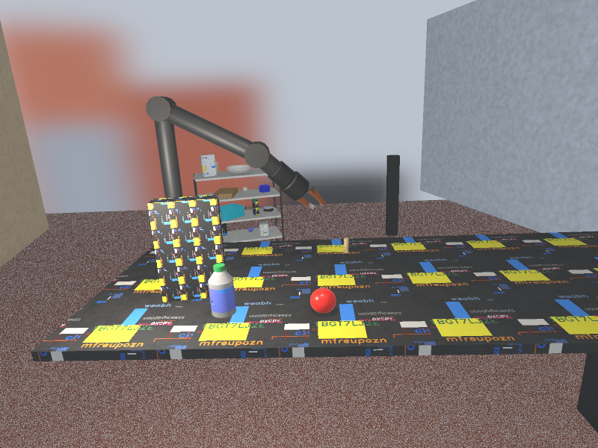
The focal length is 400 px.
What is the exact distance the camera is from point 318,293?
103.9cm

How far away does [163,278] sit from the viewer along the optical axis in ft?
3.739

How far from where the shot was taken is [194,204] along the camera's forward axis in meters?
1.092

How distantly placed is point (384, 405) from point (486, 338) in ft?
3.826

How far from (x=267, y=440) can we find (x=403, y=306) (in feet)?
3.503

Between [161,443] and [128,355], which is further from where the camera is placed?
[161,443]

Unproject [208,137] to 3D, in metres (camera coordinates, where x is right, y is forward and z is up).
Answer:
(-0.269, 1.180, 0.255)

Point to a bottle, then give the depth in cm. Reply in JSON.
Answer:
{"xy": [221, 292], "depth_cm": 103.7}

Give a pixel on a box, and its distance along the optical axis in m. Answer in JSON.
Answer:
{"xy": [186, 244], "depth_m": 1.121}

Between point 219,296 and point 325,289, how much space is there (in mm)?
278

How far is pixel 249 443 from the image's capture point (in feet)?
5.667

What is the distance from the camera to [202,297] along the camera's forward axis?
1.171 metres

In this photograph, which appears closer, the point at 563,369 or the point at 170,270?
the point at 170,270

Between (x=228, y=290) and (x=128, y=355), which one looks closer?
(x=128, y=355)

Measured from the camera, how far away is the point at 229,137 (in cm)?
117.1

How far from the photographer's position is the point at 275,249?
1.553m

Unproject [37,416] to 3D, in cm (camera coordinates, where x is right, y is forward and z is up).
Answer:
(-127.8, 194.6, -93.9)

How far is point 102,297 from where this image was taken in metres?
1.209

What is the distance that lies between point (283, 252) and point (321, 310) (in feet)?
1.647
